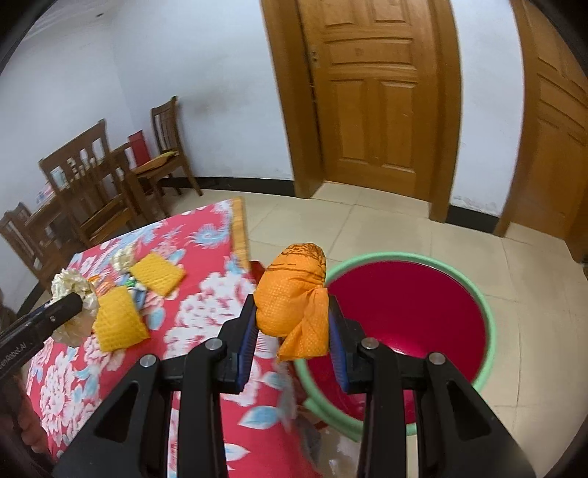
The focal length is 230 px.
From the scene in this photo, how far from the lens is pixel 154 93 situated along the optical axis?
4.717 feet

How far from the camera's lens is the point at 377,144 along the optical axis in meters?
1.265

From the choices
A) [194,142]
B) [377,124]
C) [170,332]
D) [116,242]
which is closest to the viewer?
[170,332]

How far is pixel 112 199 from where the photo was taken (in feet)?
3.073

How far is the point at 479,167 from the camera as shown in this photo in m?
0.809

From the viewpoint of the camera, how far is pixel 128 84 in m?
1.488

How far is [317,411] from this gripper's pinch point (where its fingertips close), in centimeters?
15.3

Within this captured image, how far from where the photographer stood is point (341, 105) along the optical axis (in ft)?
3.991

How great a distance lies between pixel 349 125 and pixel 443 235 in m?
0.885

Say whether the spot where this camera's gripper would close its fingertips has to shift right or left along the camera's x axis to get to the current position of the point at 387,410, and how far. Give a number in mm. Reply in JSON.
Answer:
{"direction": "right", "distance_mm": 24}

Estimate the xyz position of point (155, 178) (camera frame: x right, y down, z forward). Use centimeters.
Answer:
(-102.1, -48.5, 141.4)

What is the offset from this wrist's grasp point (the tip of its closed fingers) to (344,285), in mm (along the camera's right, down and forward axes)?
(74, 24, 186)

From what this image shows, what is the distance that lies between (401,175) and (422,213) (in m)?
0.284

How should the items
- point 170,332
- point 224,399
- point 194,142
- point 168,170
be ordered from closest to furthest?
1. point 224,399
2. point 170,332
3. point 168,170
4. point 194,142

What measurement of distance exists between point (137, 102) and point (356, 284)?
2.611 m

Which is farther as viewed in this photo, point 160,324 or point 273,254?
point 273,254

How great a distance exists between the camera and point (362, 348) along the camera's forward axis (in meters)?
0.071

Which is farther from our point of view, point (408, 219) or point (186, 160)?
point (186, 160)

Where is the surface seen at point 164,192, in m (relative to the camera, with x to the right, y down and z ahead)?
(-1.378, -0.546, 2.113)

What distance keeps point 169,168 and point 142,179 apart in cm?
23.3

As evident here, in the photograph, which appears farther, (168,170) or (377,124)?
(168,170)

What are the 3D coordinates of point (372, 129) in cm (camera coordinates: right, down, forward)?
(50.2, -70.8, 121.9)

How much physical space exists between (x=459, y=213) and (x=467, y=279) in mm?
1089

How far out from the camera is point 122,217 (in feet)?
3.289

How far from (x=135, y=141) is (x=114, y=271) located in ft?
7.064

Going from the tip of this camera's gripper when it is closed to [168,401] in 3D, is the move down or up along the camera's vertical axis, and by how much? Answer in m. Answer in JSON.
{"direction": "down", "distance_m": 0.018}

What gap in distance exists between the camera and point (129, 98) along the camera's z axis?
1606 millimetres
